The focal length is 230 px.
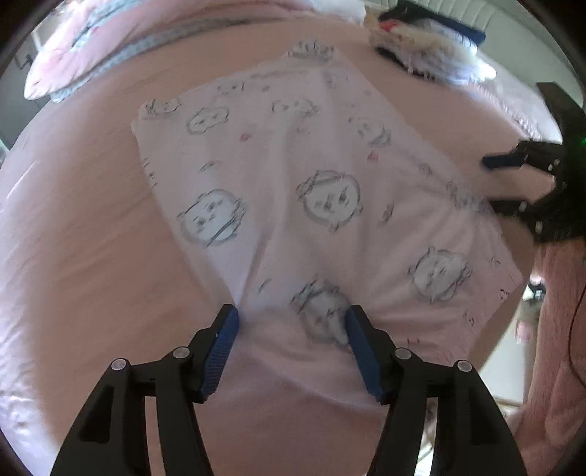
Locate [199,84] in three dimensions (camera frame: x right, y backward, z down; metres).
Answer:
(-0.107, -0.189, -0.187)

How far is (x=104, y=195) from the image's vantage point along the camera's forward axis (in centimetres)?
12.7

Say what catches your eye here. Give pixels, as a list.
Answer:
- pillow (84, 48)
- pale pink garment (293, 190)
- pink bed sheet (73, 256)

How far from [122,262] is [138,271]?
1.6 centimetres

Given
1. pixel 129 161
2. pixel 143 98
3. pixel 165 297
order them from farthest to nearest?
pixel 143 98 > pixel 129 161 > pixel 165 297

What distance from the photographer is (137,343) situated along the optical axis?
0.334 feet

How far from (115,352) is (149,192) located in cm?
11.3

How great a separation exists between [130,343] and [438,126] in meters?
0.333

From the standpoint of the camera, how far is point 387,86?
0.675 ft

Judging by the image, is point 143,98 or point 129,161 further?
point 143,98

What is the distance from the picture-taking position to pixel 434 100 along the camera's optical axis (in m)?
0.209

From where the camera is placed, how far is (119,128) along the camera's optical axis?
0.165 meters

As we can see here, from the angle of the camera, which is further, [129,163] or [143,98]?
[143,98]

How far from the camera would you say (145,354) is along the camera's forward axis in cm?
10.1

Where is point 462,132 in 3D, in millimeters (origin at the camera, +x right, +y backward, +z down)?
(204, -184, -139)

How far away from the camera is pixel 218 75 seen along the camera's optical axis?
7.68 inches

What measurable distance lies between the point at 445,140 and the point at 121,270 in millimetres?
302

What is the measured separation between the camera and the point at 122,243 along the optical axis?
0.390 ft
